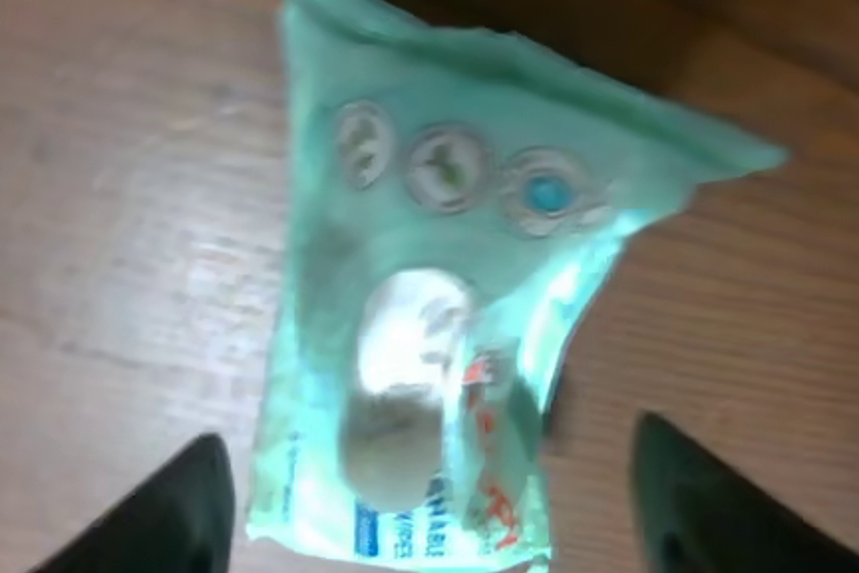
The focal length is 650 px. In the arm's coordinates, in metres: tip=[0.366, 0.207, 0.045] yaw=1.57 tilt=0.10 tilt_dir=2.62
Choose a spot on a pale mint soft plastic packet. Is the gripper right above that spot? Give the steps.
Pale mint soft plastic packet: at (490, 162)
Spot straight below the gripper: (409, 393)
Offset right in the image ≈ 0.014 m
Offset up in the image ≈ 0.042 m
Image right, in the arm's axes = (cos(yaw), sin(yaw)) = (cos(1.57), sin(1.57)) = (0.001, 1.000)
Image up, in the arm's axes = (-sin(yaw), cos(yaw)) = (-1.000, 0.001)
Move = offset right × image right + offset up × image up = 0.014 × (0.001, 1.000) + 0.042 × (-1.000, 0.001) = (-0.042, 0.014) m
New position = tip + move = (0.366, 0.207) + (-0.042, 0.014) = (0.324, 0.221) m
Distance to move = √((-0.042)² + 0.014²) = 0.044 m
Lined up (within 0.02 m)? 0.044 ≥ 0.02, so no
